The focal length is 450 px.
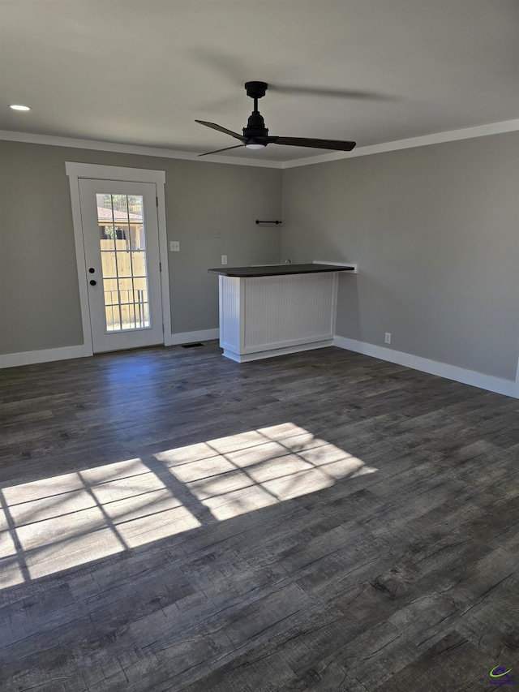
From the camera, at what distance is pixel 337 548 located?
85.4 inches

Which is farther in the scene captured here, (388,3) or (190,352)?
(190,352)

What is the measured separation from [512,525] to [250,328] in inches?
131

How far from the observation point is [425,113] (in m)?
3.62

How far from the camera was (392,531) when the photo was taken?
2287mm

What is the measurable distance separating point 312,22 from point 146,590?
2582 millimetres

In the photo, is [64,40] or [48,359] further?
[48,359]

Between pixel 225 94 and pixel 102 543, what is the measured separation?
9.47 ft

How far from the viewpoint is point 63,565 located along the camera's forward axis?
205cm

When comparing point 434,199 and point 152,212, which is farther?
point 152,212

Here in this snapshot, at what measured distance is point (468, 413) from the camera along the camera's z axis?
148 inches

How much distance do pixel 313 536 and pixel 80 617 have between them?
109 cm

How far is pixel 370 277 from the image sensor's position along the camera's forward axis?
532cm

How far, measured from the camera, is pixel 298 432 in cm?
340

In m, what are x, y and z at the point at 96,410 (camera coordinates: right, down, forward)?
(-1.36, 0.54, 3.75)

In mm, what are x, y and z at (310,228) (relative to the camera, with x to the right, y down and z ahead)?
(688, -1572, 6039)

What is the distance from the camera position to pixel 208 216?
583 centimetres

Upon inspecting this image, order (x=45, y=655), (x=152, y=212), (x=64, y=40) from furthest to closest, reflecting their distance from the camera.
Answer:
(x=152, y=212) > (x=64, y=40) > (x=45, y=655)

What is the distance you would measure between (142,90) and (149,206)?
2406mm

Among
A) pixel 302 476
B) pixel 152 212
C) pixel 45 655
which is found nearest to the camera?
pixel 45 655

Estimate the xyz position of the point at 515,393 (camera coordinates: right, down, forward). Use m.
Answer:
(2.31, 0.43, 4.08)

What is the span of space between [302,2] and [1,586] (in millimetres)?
2739

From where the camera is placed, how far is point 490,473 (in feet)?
9.30
